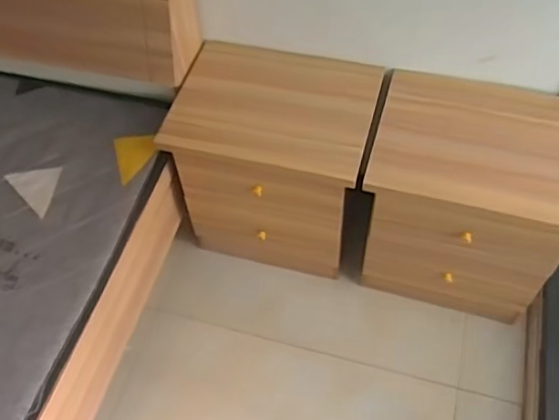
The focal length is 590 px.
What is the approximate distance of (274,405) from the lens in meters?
1.54

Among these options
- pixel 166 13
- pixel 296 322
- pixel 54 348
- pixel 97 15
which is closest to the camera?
pixel 54 348

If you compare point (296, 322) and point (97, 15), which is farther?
point (296, 322)

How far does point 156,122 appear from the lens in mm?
1399

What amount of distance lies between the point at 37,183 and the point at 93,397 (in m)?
0.51

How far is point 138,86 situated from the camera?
4.765 feet

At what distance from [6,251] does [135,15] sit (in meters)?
0.60

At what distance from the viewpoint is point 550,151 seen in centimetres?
127.5

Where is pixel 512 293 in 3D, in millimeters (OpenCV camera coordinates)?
(551, 198, 1404)

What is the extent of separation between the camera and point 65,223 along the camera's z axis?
1.29m

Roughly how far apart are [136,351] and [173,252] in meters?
0.30

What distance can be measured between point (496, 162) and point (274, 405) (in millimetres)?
826

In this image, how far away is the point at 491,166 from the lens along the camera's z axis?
1.32 meters

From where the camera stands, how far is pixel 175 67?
4.561 feet

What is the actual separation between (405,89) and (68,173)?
2.697 ft

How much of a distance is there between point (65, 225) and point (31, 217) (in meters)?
0.09

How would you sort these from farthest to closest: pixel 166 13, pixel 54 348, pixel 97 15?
1. pixel 97 15
2. pixel 166 13
3. pixel 54 348

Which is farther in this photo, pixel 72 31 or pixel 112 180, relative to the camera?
pixel 72 31

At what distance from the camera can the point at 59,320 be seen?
1.14 metres

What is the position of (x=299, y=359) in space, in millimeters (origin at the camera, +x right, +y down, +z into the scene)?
(53, 395, 1550)

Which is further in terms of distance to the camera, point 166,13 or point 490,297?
point 490,297

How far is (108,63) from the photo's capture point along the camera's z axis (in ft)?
4.82

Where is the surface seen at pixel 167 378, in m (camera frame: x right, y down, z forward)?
(-0.299, 0.448, 1.551)
